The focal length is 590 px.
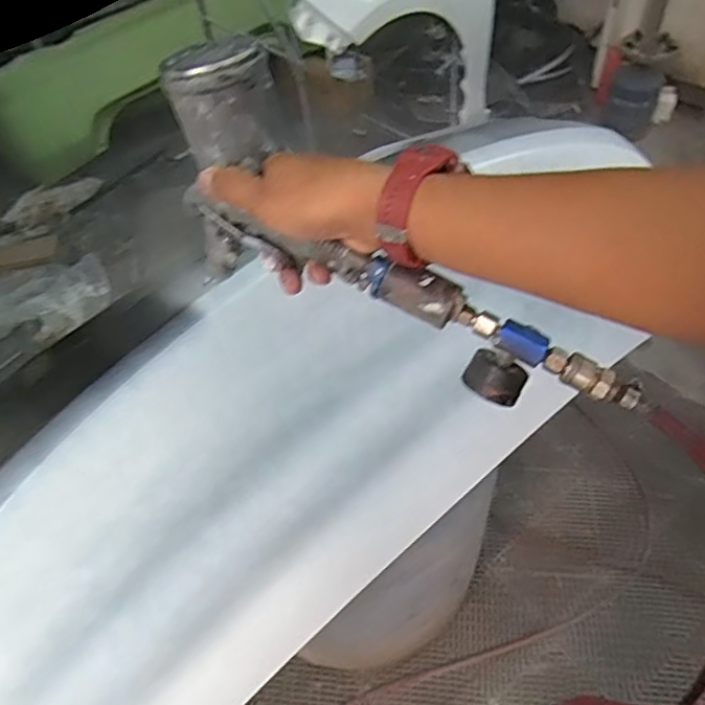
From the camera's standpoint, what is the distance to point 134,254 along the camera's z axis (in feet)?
7.730

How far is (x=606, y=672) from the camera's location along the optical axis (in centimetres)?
132.5

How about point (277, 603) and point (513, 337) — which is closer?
point (513, 337)

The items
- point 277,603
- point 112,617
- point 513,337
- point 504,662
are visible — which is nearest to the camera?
point 513,337

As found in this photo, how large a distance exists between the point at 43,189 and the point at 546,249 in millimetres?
2664

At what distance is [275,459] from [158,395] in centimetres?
14.1

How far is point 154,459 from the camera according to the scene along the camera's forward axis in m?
0.591

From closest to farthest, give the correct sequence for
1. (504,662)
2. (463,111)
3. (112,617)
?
(112,617), (504,662), (463,111)

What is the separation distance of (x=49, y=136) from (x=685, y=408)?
2.525 metres

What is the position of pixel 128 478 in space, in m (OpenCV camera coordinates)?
(-0.219, 0.123, 0.579)

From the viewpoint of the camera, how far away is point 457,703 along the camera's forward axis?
1314 millimetres

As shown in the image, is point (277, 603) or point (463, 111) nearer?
point (277, 603)

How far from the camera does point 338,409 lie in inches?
26.45

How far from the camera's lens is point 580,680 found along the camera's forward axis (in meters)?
1.320

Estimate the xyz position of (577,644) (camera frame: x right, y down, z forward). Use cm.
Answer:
(51.9, 67.3, 136.5)

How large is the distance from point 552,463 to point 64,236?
212.6 centimetres

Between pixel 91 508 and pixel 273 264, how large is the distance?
306mm

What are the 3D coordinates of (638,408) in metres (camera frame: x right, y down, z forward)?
(0.185, 0.036, 0.383)

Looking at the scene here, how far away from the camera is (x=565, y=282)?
1.056 feet

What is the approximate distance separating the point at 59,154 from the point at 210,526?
2.404 meters

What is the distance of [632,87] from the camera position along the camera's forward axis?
231.8 centimetres

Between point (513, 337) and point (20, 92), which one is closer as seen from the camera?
point (513, 337)

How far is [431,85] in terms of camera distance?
8.716 ft
